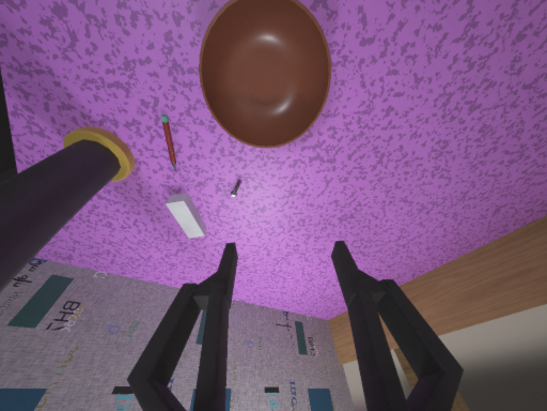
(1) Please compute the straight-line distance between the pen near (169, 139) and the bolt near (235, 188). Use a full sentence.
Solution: Taking depth into account, the pen near (169, 139) and the bolt near (235, 188) are 0.137 m apart.
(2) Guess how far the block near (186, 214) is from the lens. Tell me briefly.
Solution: The block near (186, 214) sits 0.384 m from the camera.
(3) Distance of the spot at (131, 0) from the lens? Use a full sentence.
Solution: The distance between the camera and the spot at (131, 0) comes out to 0.210 m.
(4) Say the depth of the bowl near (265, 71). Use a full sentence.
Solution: Along the camera's viewing axis, the bowl near (265, 71) is 0.256 m out.
